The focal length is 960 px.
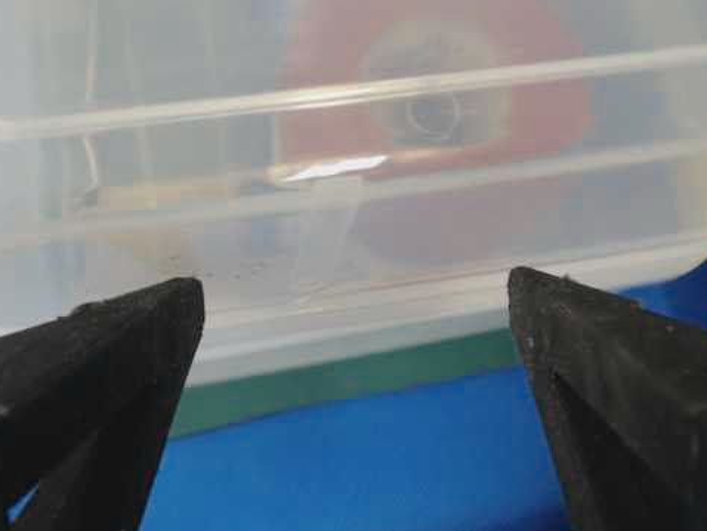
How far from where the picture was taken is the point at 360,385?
300 millimetres

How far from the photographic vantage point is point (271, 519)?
0.936 feet

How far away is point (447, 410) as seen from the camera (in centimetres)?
29.9

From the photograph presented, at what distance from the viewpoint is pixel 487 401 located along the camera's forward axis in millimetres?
300

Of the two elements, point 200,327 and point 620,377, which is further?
point 200,327

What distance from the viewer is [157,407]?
13.2cm

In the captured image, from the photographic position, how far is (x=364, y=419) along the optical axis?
29.7cm

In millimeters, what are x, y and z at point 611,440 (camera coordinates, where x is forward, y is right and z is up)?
(126, 34, -23)

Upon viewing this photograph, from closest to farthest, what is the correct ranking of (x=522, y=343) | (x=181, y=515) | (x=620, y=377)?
(x=620, y=377)
(x=522, y=343)
(x=181, y=515)

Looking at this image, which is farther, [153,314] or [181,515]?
[181,515]

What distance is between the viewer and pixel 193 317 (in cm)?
14.7

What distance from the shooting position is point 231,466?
29.0cm

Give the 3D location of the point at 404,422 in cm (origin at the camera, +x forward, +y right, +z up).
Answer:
(29.7, 1.6, -4.8)

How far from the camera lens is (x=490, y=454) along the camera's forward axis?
0.965ft

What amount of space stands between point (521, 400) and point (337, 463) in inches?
2.38

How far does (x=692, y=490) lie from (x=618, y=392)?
1.9 cm

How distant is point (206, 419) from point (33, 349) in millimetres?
191

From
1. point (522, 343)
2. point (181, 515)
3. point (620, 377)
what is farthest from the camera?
point (181, 515)

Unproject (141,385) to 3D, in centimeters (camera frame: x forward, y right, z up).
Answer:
(12.3, -2.7, -1.5)

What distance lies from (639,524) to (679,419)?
0.03 metres

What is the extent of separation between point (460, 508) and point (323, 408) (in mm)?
51

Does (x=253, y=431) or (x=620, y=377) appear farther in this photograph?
(x=253, y=431)
